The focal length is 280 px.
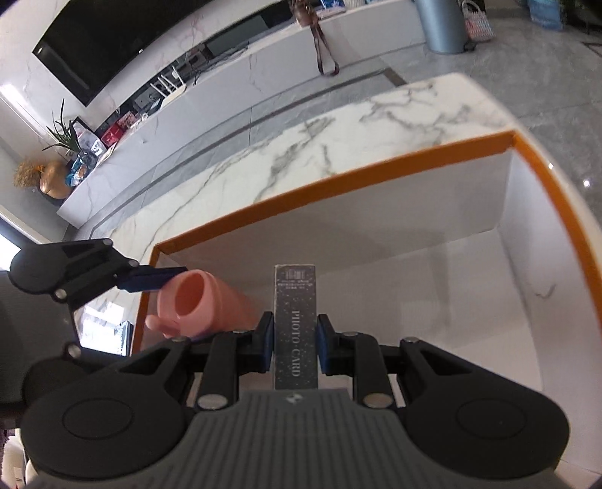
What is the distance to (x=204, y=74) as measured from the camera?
136.2cm

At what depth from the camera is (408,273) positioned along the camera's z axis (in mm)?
233

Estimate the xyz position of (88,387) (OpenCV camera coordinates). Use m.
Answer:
(-0.053, 0.035, 0.052)

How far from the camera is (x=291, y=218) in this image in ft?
0.648

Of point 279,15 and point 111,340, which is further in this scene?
point 279,15

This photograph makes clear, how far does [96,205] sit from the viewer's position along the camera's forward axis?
1959 millimetres

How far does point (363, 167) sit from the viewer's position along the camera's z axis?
0.529 ft

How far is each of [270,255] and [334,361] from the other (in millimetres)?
157

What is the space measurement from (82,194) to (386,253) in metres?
2.499

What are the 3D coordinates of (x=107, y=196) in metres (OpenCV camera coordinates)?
(-1.542, -0.461, 1.901)

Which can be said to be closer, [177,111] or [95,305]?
[95,305]

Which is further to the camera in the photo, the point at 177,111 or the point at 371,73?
the point at 177,111

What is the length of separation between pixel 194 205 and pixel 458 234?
39.3cm

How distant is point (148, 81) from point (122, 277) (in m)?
1.916

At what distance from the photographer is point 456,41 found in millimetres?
934

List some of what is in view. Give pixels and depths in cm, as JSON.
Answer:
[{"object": "photo card box", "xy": [295, 320], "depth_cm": 13.1}, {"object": "pink cup", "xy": [196, 305], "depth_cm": 19.5}]

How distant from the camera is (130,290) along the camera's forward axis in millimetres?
171

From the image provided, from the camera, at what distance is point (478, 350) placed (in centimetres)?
17.7
